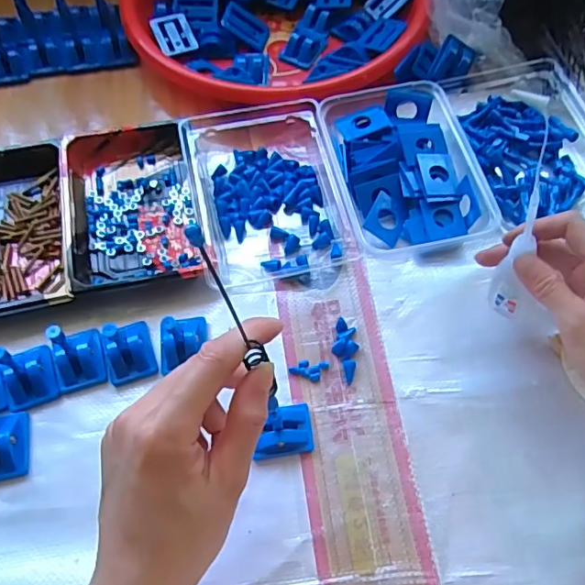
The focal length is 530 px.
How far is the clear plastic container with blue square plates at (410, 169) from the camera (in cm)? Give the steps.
Opposite edges: (386, 87), (433, 250)
True size ≈ 14.3 cm
Apparent size = √((433 - 386)² + (250 - 87)²) = 170 px
Distance from the camera = focal length × true size / apparent size = 530 × 14.3 / 170 = 44.6 cm
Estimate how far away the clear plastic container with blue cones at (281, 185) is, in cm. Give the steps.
Opposite edges: (242, 110), (293, 289)
True size ≈ 15.6 cm
Apparent size = √((293 - 242)² + (289 - 110)²) = 186 px
Distance from the camera = focal length × true size / apparent size = 530 × 15.6 / 186 = 44.5 cm
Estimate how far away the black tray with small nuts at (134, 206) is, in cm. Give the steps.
Opposite edges: (134, 127), (134, 283)
True size ≈ 12.9 cm
Apparent size = 283 - 127 = 156 px
Distance from the camera = focal length × true size / apparent size = 530 × 12.9 / 156 = 43.8 cm
